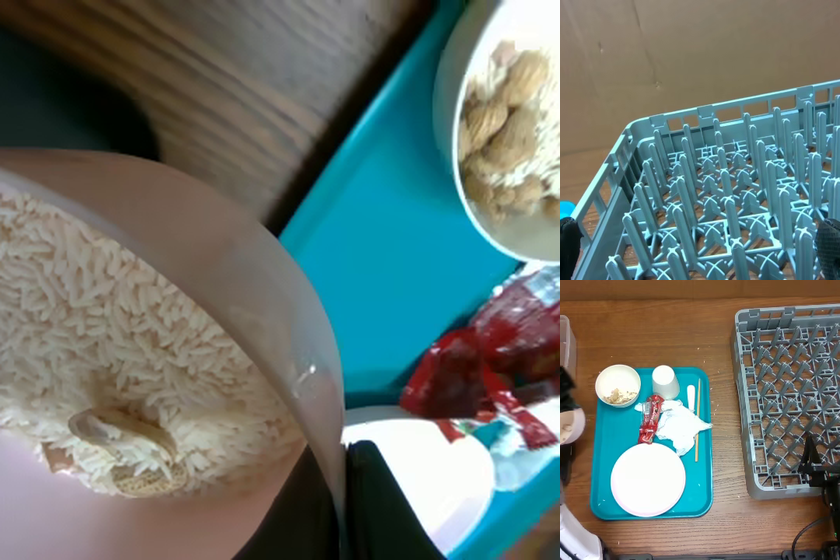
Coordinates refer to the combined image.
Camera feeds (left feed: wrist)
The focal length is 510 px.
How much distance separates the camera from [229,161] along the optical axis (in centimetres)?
20.2

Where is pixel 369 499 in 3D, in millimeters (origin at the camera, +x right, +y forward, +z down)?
(12, 66, 29)

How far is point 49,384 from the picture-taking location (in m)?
0.130

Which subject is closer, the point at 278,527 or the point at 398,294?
the point at 278,527

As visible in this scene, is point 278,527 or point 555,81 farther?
point 555,81

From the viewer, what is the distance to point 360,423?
0.264 m

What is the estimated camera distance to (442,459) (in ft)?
1.024

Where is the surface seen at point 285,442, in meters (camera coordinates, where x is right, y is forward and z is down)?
(0.002, 0.124, 0.040)

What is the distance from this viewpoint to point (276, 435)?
0.405 feet

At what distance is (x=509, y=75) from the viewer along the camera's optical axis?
0.180 meters

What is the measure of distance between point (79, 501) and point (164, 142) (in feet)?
0.404

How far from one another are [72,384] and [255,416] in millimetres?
45

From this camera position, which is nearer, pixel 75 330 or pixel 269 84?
pixel 75 330

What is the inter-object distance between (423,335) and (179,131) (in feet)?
0.515

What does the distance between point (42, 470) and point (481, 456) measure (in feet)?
0.818

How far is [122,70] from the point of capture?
180mm

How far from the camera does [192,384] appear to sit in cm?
12.4

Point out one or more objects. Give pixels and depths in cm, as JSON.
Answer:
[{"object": "rice bowl", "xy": [77, 337], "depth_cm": 12.3}]
